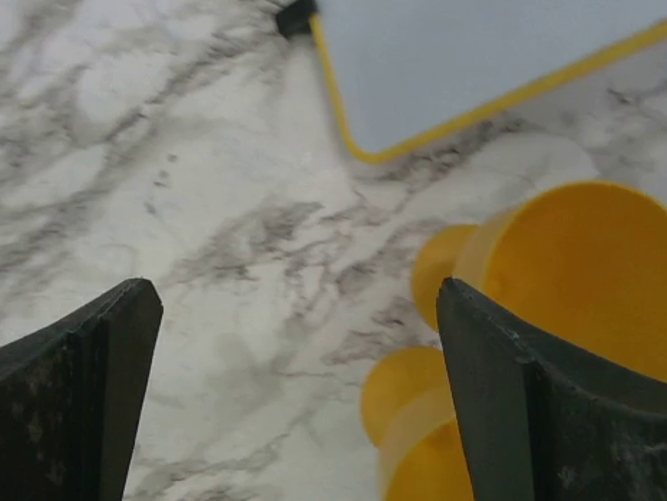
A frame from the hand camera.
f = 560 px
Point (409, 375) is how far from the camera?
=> About 35.3 centimeters.
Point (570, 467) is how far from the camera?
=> About 7.4 centimeters.
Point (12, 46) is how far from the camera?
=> About 36.0 centimeters.
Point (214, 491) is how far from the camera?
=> About 35.9 centimeters.
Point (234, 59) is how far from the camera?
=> About 36.4 centimeters.
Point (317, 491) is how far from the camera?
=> About 36.1 centimeters.
